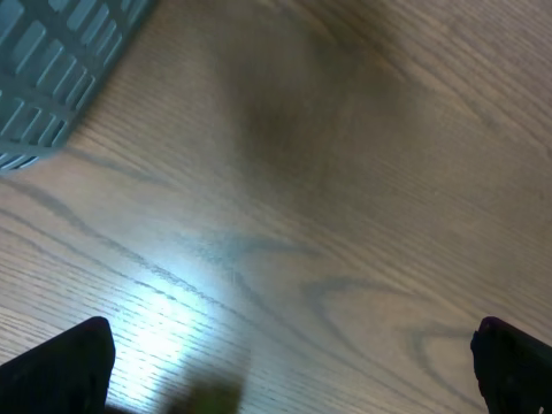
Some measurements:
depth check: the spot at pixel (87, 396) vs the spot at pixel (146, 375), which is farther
The spot at pixel (146, 375)

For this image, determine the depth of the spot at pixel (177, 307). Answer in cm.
32.9 cm

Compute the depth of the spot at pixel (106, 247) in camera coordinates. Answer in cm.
32.2 cm

